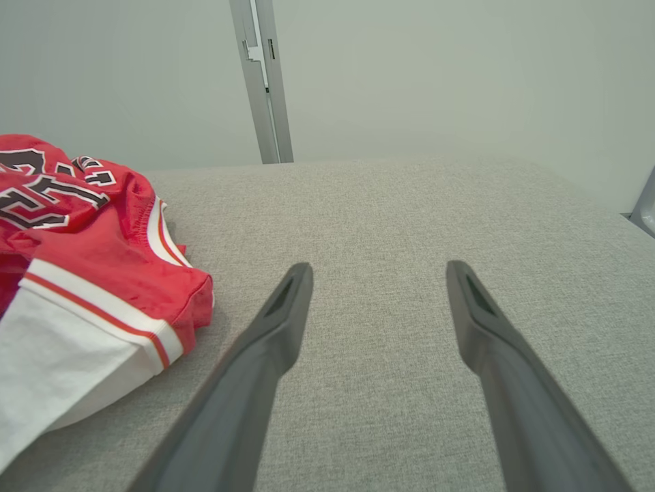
> What's the depth to the spot at pixel [169, 212]?
About 36.2 centimetres from the camera.
> Check whether the distance from the camera to the spot at pixel [215, 232] is below 17 centimetres.
no
> Which object lies further away from the lens, the spot at pixel [138, 347] or the spot at pixel [261, 352]?
The spot at pixel [138, 347] is further away.
